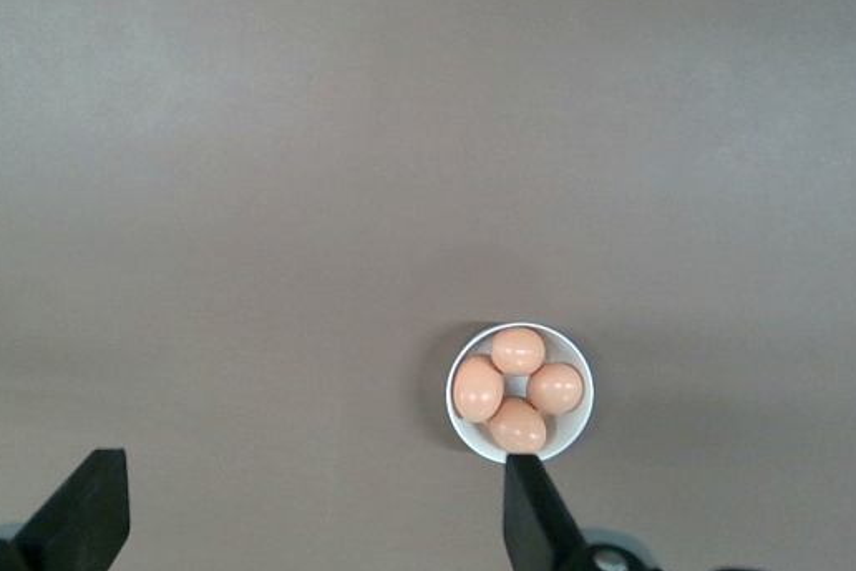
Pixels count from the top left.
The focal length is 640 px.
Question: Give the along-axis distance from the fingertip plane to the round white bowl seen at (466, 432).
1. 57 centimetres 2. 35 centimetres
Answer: 2.

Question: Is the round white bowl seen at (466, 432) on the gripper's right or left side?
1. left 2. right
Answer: 2.

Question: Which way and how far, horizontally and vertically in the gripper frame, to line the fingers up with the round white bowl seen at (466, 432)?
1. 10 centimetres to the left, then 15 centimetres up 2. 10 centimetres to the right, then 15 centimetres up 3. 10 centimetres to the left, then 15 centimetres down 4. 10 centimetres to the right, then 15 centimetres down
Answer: 4.

